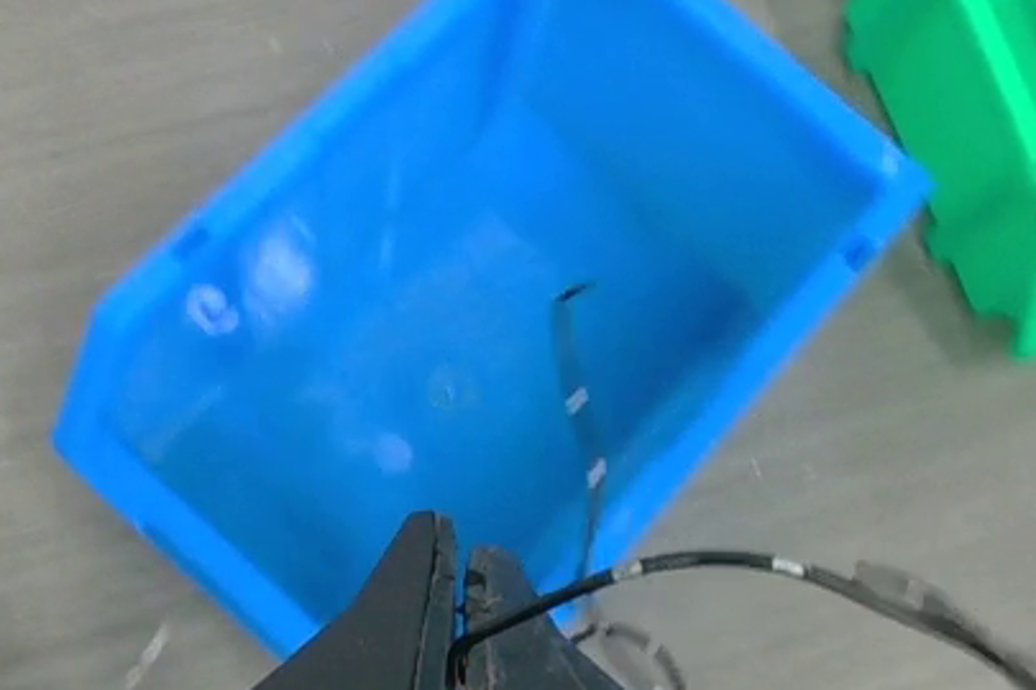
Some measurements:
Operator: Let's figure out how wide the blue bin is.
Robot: 14.9 cm.
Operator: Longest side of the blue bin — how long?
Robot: 24.2 cm.
